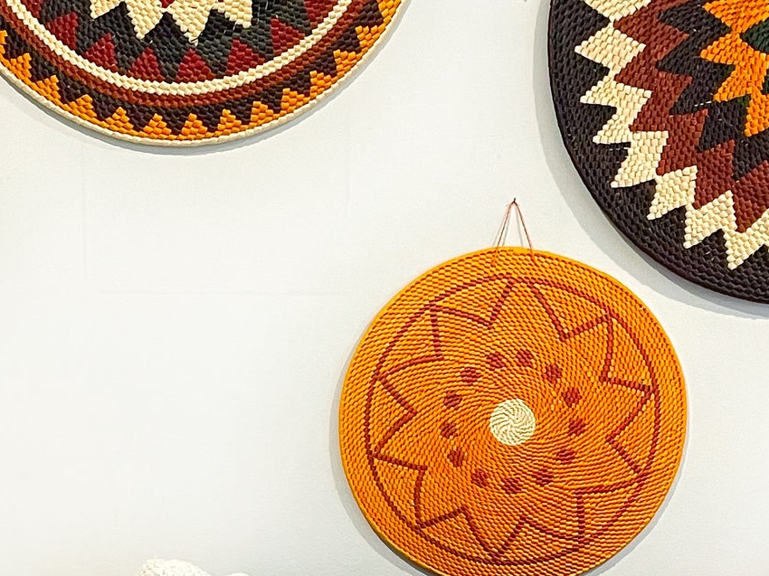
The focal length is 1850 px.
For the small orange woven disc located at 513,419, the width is 350 millimeters.
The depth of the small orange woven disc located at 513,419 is 1902 millimeters.
